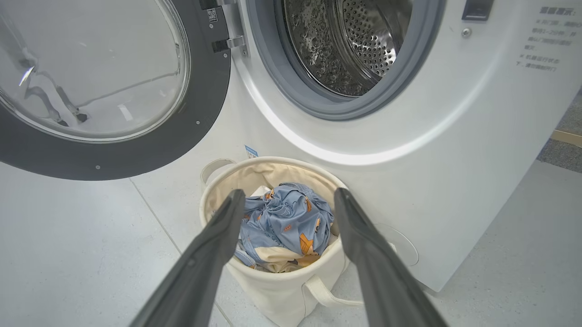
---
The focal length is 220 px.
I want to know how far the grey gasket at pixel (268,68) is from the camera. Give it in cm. 47.1
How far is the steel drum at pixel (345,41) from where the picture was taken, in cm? 64.6
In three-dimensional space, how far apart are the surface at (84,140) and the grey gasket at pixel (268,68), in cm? 36.7
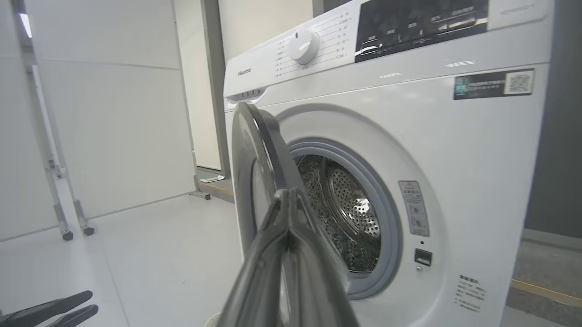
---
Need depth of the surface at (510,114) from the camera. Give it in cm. 21.8
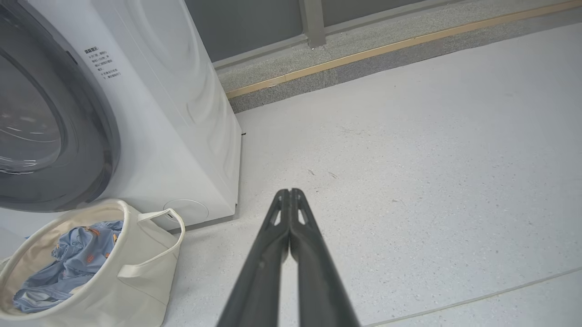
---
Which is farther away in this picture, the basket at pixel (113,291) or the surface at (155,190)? surface at (155,190)
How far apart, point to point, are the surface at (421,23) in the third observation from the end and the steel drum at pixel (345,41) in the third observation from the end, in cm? 45.6
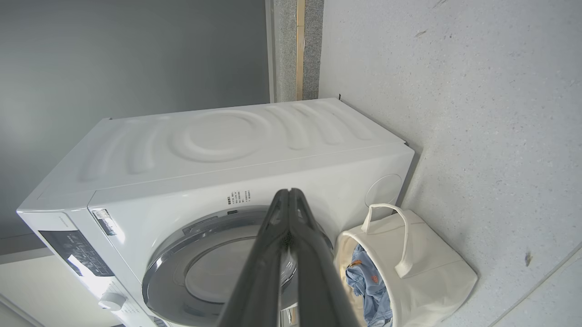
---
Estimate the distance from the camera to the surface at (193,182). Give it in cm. 43.5
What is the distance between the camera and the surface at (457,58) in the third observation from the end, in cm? 24.1
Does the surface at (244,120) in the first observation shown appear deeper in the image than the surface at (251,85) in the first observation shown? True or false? true
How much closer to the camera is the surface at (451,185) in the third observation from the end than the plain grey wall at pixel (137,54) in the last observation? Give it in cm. 73.7
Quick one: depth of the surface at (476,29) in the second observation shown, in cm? 22.6
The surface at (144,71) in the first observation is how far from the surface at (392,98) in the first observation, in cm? 42.0
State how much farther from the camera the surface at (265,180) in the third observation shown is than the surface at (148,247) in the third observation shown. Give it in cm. 24.6
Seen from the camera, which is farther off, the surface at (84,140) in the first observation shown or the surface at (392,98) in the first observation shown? surface at (84,140) in the first observation shown
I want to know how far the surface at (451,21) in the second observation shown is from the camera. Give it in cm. 24.1
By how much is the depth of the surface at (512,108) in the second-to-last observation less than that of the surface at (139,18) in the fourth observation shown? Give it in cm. 25.8
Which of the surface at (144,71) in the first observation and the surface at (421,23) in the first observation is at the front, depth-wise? surface at (421,23) in the first observation
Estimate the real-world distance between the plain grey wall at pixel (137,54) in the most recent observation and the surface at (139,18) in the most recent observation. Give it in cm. 15.6
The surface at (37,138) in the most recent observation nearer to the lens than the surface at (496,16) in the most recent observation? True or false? false
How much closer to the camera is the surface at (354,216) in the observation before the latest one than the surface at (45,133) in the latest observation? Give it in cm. 45.0
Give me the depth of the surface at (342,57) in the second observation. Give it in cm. 33.9
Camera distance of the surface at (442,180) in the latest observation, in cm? 50.6
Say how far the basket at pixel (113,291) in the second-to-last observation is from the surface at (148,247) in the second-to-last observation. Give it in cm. 10.5
